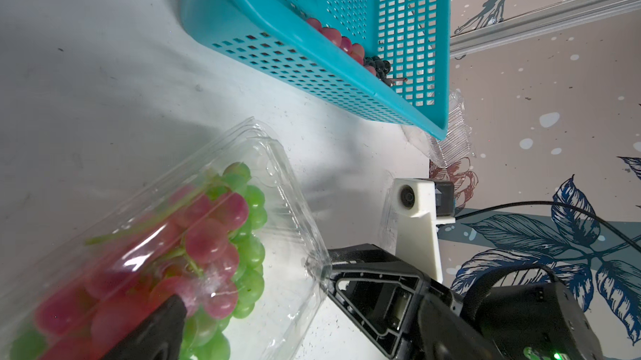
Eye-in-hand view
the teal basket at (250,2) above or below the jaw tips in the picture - above
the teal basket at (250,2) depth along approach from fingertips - 0.04 m
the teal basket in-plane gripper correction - left by 0.02 m; up by 0.10 m
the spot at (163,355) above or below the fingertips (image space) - below
